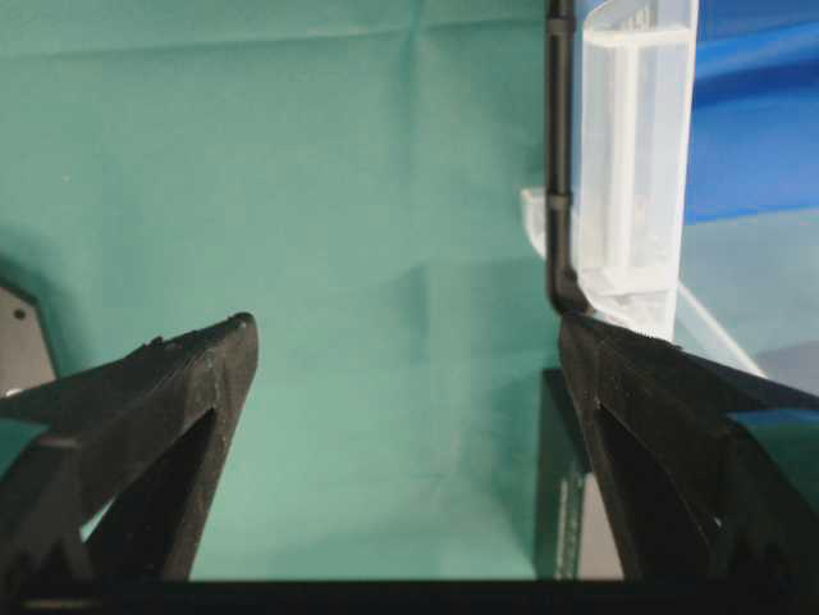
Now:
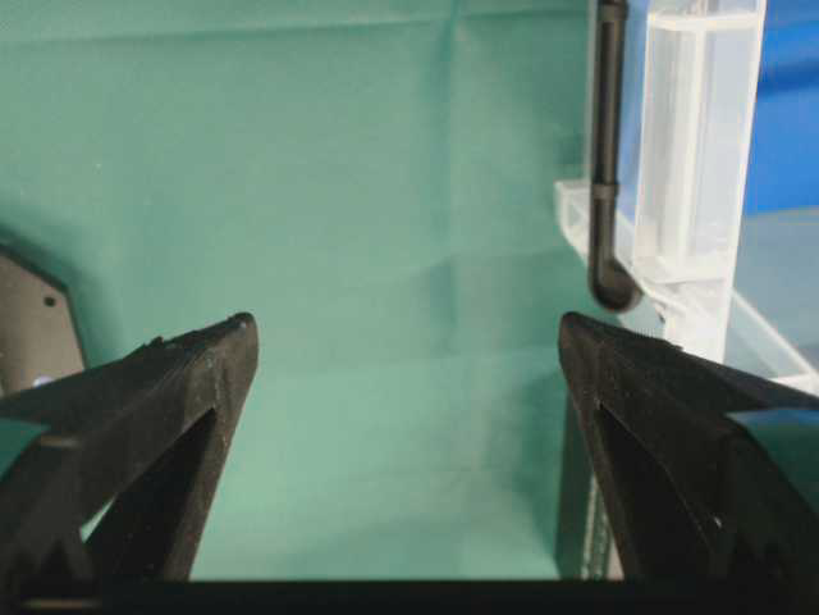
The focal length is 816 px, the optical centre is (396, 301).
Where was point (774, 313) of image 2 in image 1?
[746, 316]
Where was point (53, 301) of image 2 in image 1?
[22, 314]
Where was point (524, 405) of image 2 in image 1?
[498, 410]
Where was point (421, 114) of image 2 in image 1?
[386, 124]
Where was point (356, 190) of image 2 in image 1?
[324, 200]
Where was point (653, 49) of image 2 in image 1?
[590, 64]
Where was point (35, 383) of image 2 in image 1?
[9, 393]
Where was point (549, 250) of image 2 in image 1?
[518, 257]
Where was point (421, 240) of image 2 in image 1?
[390, 248]
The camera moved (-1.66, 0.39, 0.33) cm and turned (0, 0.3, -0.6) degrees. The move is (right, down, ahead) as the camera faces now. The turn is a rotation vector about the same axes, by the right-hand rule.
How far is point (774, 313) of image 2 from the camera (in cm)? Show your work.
Same point in image 1: (746, 316)
Lens distortion: small
Corrected for the turn = (746, 316) rotated by (0, -0.3, 0.6) degrees = (741, 320)
Disparity in x = 741 - 774 = -33 px
Pixels from centre = 741 - 396 = 345 px
Depth = (focal length × move right - pixels from centre × move ahead) / disparity = (816 × (-1.66) - 345 × 0.33) / (-33) = (-1354.56 - 113.85) / (-33) = -1468.41 / (-33) = 44.5 cm
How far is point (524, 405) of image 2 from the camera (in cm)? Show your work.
Same point in image 1: (498, 410)
Lens distortion: small
Corrected for the turn = (498, 410) rotated by (0, -0.3, 0.6) degrees = (493, 411)
Disparity in x = 493 - 524 = -31 px
Pixels from centre = 493 - 396 = 97 px
Depth = (focal length × move right - pixels from centre × move ahead) / disparity = (816 × (-1.66) - 97 × 0.33) / (-31) = (-1354.56 - 32.01) / (-31) = -1386.57 / (-31) = 44.7 cm
